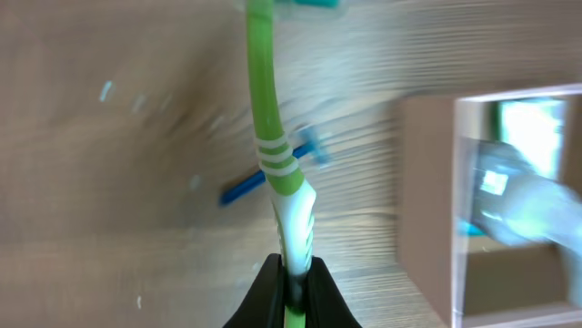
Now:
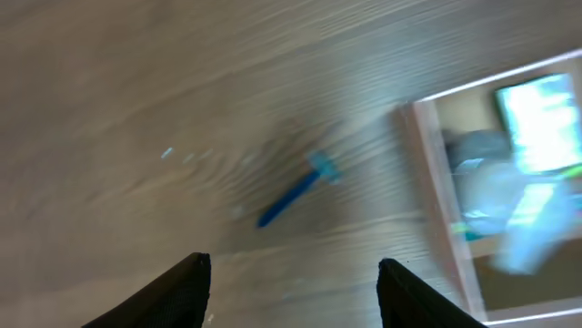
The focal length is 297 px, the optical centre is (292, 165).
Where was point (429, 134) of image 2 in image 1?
[462, 137]
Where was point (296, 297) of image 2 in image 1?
[250, 283]
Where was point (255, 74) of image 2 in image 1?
[249, 15]
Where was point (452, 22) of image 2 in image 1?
[476, 17]
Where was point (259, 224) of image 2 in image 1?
[223, 201]
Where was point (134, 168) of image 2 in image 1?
[52, 103]
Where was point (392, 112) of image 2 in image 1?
[394, 100]
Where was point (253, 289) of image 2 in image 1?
[200, 271]
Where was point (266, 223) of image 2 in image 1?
[232, 201]
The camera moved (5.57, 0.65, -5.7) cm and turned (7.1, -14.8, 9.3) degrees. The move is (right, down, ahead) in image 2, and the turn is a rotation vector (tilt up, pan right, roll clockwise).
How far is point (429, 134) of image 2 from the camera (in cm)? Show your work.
Same point in image 1: (462, 137)
Lens distortion: small
Without the rotation = (462, 137) rotated by (-7.1, 14.8, -9.3) degrees = (576, 132)
Shift in x = 576 − 429 = 147 px
Pixels from centre = 576 − 292 = 284 px
Depth = (focal length × move right − pixels from centre × move ahead) ÷ shift = (297 × 5.57 − 284 × (-5.7)) ÷ 147 = (1654.29 − (-1618.8)) ÷ 147 = 3273.09 ÷ 147 = 22.3 cm
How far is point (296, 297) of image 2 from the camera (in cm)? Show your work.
Same point in image 1: (250, 283)
Lens distortion: small
Without the rotation = (250, 283) rotated by (-7.1, 14.8, -9.3) degrees = (351, 328)
Shift in x = 351 − 296 = 55 px
Pixels from centre = 351 − 292 = 59 px
Depth = (focal length × move right − pixels from centre × move ahead) ÷ shift = (297 × 5.57 − 59 × (-5.7)) ÷ 55 = (1654.29 − (-336.3)) ÷ 55 = 1990.59 ÷ 55 = 36.2 cm
